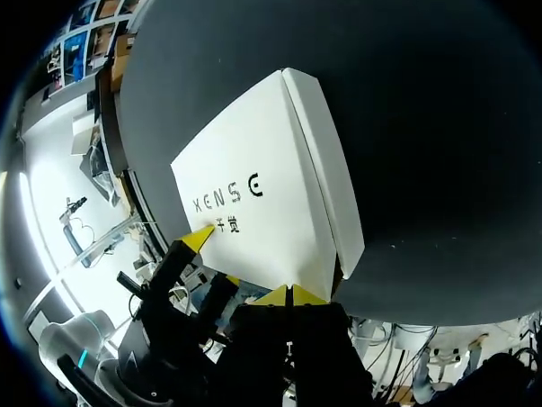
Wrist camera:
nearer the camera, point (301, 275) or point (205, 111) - point (301, 275)
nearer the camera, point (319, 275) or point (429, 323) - point (319, 275)
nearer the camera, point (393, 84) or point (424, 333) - point (393, 84)
